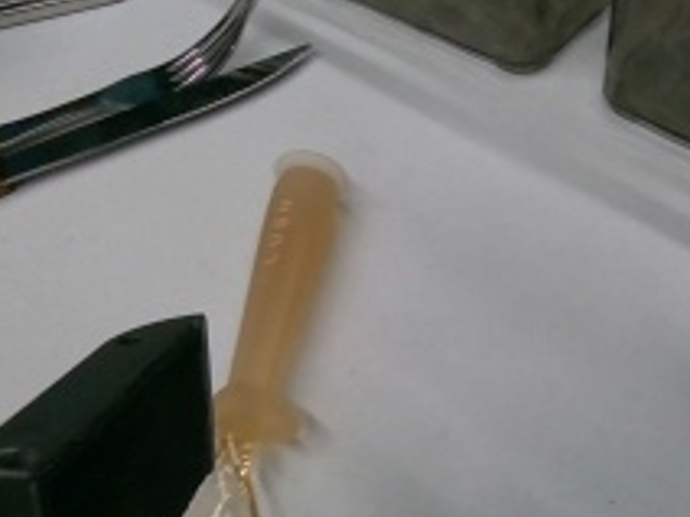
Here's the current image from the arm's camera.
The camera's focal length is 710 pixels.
The real-world distance between the amber translucent spoon near (x=278, y=297) and the surface at (x=528, y=447) is approximately seven centimetres.
From the surface at (x=525, y=378) to the surface at (x=115, y=219) it is thirteen centimetres.
The amber translucent spoon near (x=278, y=297) appears at a camera distance of eighteen centimetres.
From where the picture was taken, the surface at (x=346, y=430) is about sixteen centimetres away.
Weighing the surface at (x=528, y=447) against the surface at (x=115, y=219) for camera distance, the nearer is the surface at (x=528, y=447).
Of the surface at (x=476, y=66) and the surface at (x=170, y=417), the one sitting further away is the surface at (x=476, y=66).
The z-distance from the camera to the surface at (x=27, y=287) is twenty-two centimetres.
